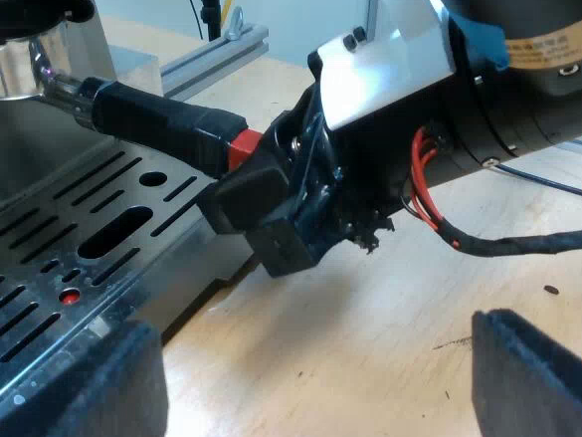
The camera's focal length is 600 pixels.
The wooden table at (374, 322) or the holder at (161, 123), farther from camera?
The wooden table
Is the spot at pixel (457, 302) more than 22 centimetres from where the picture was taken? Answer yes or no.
Yes
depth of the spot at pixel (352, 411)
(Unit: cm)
33.7 centimetres
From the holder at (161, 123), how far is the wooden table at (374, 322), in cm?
19.9 centimetres
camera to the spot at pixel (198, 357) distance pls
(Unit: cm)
36.5 centimetres
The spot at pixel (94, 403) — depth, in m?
0.087 metres
